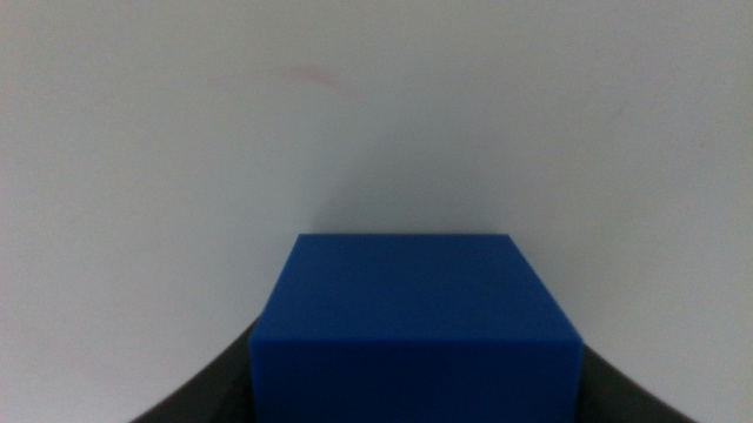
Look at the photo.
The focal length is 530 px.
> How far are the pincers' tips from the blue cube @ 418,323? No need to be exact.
0.03 metres
